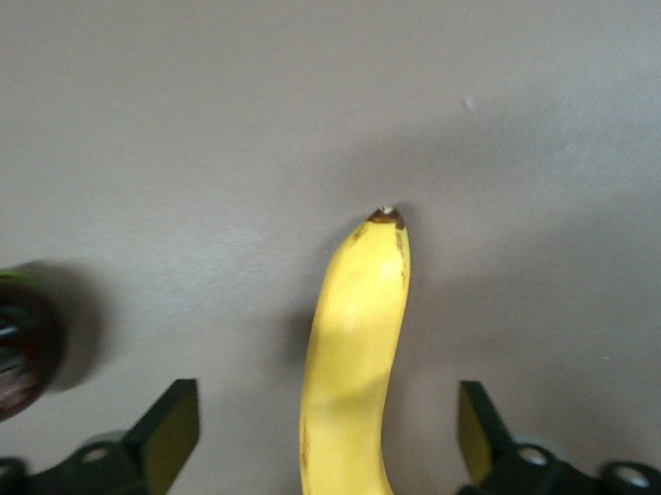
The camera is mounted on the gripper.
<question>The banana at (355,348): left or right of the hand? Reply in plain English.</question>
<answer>For alignment with the banana at (355,348), the direction of travel is right.</answer>
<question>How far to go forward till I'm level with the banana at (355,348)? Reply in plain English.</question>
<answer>The forward offset of the banana at (355,348) from the gripper's fingertips along the tool axis is 11 millimetres.</answer>
